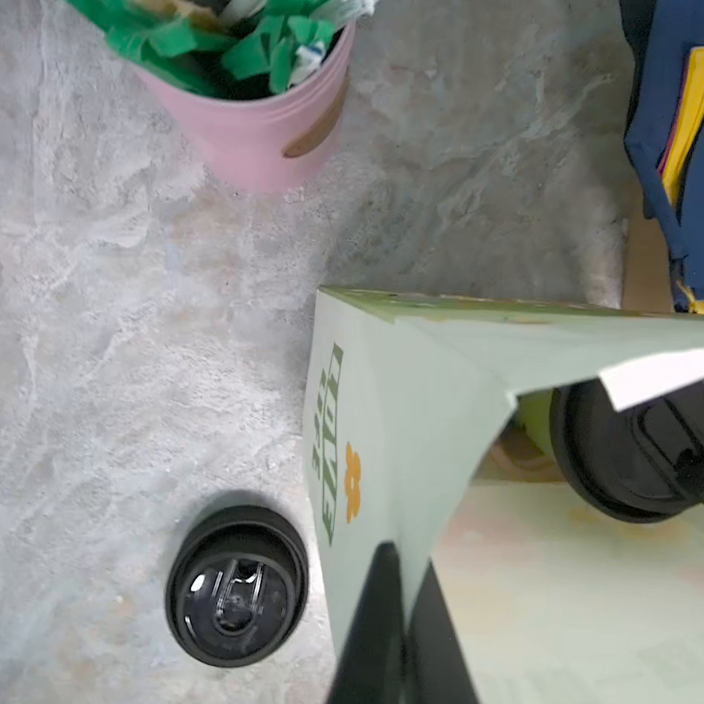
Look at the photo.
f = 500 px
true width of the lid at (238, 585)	3.4 inches
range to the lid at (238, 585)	12.3 inches
